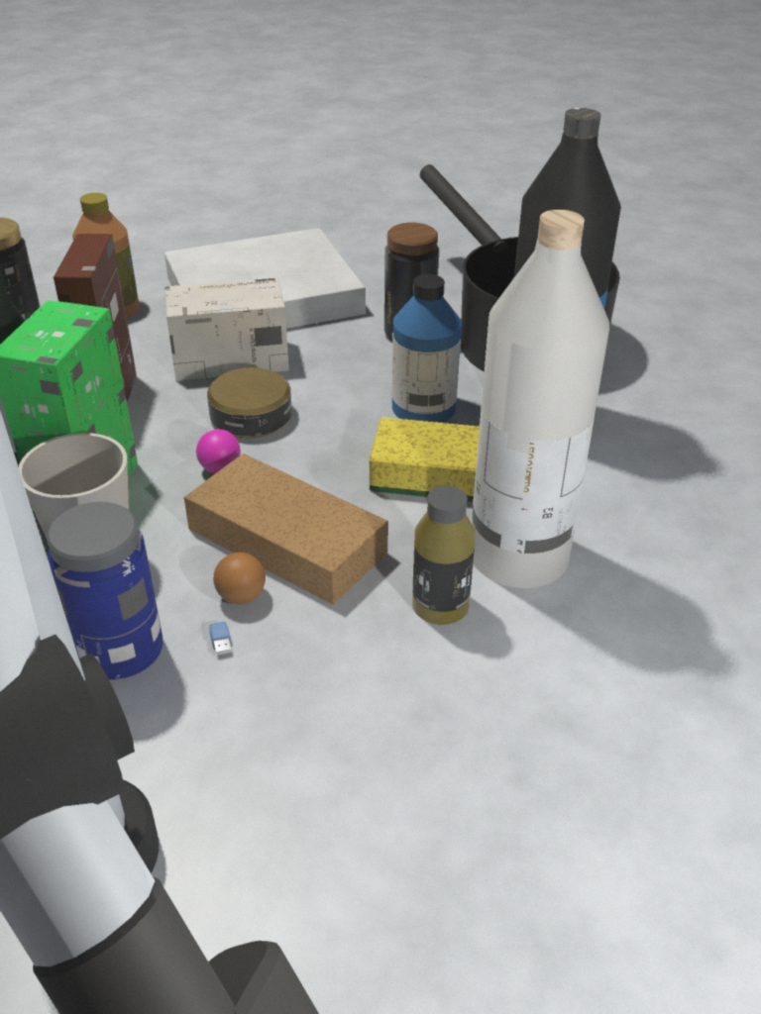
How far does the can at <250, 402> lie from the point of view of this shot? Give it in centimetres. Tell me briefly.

The camera is 101.0 centimeters from the can at <250, 402>.

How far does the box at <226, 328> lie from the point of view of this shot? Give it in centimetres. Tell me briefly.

The camera is 107.1 centimeters from the box at <226, 328>.

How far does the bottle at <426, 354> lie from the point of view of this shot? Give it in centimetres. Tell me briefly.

The camera is 98.7 centimeters from the bottle at <426, 354>.

